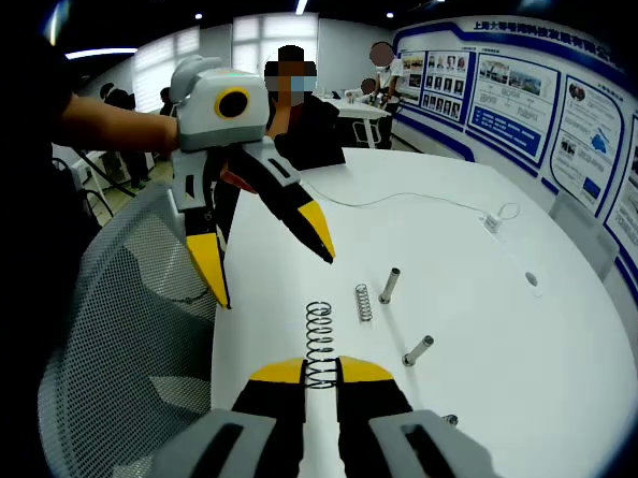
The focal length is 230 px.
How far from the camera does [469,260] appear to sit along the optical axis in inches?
14.17

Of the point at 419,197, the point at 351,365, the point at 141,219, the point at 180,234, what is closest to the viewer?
the point at 351,365

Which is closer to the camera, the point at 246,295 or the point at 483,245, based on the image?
the point at 246,295

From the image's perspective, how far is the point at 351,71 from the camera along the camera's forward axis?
354.5 centimetres

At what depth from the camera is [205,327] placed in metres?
0.294

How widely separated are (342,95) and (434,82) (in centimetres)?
147.4

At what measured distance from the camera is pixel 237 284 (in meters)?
0.306

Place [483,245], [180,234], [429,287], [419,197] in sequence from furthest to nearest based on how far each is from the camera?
[419,197]
[483,245]
[429,287]
[180,234]

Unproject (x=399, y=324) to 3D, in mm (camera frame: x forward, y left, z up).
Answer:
(263, -103, -110)

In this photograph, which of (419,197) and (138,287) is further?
(419,197)

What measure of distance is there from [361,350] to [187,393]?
0.754 feet

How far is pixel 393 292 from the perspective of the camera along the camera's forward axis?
0.998 ft

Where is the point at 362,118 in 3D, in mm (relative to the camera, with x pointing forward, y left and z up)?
(2074, -441, 1249)

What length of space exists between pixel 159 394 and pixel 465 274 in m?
0.488

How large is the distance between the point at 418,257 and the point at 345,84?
15.052ft

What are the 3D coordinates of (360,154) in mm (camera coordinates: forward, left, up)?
(756, -145, 303)

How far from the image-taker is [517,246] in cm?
40.3

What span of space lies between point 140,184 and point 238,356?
3150 millimetres

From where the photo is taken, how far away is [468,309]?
0.276 metres

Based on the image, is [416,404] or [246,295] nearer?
[416,404]

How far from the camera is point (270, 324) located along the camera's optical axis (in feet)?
0.852

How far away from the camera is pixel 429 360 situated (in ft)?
0.730

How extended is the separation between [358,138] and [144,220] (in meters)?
2.345
